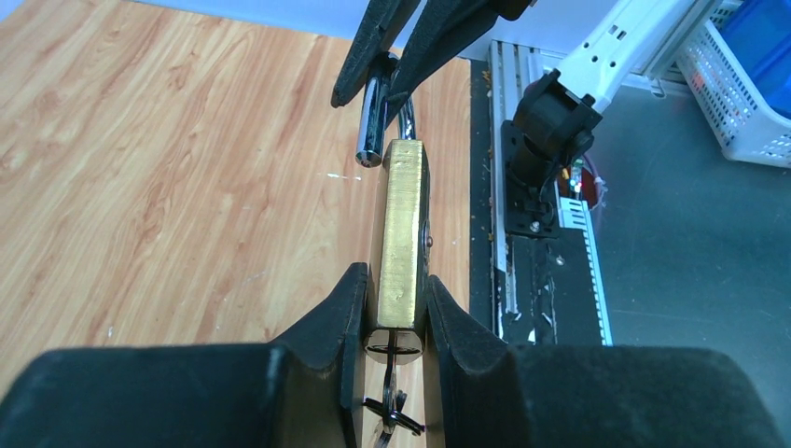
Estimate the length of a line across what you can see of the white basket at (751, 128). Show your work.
Actual size ≈ 24.4 cm
Edge pixels: (704, 27), (767, 164)
Apparent size = √((767 − 704)² + (164 − 27)²) = 151 px
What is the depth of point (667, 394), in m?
0.03
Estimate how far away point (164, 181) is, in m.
0.48
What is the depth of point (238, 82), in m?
0.58
